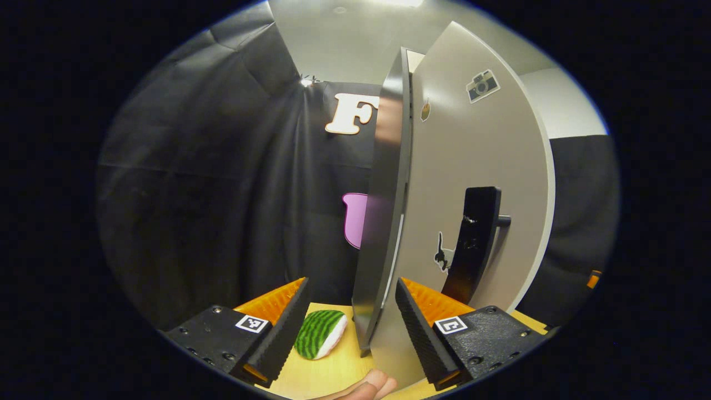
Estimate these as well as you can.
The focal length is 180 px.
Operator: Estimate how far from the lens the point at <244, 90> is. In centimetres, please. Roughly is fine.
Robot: Close to 33cm.
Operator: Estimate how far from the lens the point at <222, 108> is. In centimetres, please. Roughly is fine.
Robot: Close to 28cm.
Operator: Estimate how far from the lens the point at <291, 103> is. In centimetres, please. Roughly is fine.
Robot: Close to 68cm.
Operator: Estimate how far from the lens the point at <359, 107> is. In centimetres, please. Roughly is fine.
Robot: Close to 84cm.
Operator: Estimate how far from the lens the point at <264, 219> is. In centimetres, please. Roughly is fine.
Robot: Close to 65cm.
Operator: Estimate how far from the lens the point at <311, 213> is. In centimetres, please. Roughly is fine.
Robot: Close to 86cm.
